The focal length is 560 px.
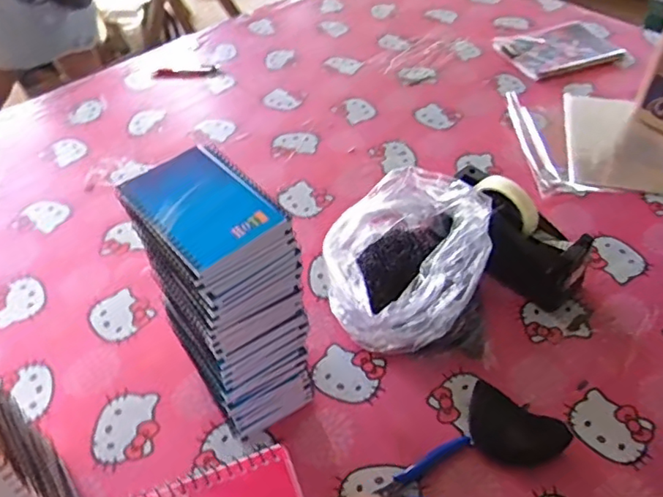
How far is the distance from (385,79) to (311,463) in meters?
0.781

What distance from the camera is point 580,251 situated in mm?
665

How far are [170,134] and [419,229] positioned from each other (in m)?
0.516

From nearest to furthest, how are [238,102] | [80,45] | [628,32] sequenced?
[238,102] → [628,32] → [80,45]

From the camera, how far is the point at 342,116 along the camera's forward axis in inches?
40.40

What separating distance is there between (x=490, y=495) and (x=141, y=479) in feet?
1.190

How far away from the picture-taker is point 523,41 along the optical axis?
3.837 feet

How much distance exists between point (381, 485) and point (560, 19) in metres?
1.105

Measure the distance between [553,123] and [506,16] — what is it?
39.8 cm

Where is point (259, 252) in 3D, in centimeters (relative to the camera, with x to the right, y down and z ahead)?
(-5.8, 0.3, 44.5)

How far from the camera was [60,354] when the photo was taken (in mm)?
695

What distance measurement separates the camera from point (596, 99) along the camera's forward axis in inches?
40.09

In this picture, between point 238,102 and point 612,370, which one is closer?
point 612,370

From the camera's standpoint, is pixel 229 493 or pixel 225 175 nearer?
pixel 229 493

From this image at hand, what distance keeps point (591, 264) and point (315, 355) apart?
399 mm

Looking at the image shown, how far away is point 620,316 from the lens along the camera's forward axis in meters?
0.706

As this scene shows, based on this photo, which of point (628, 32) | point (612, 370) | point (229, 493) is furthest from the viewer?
point (628, 32)

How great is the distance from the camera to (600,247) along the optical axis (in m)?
0.782

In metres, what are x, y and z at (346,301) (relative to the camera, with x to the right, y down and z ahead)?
(0.016, 0.056, 0.591)

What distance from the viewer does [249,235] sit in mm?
432

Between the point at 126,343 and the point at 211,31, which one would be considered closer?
the point at 126,343

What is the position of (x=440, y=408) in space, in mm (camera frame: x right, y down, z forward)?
(125, 182, 633)

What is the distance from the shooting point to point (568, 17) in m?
1.238
